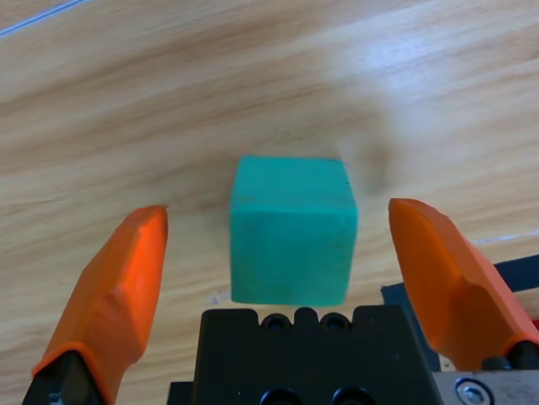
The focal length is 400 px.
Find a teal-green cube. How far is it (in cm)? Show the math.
Position in the image: (294, 214)
Edge pixels: (231, 231), (356, 231)
Span in the image = 356 − 231 = 125 px
Real span ≈ 3.9 cm
Depth = focal length × real span ÷ span in the image = 400 × 3.9 ÷ 125 = 12.5 cm
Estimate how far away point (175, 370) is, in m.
0.224
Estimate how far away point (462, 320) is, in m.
0.096
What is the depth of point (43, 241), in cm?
18.4
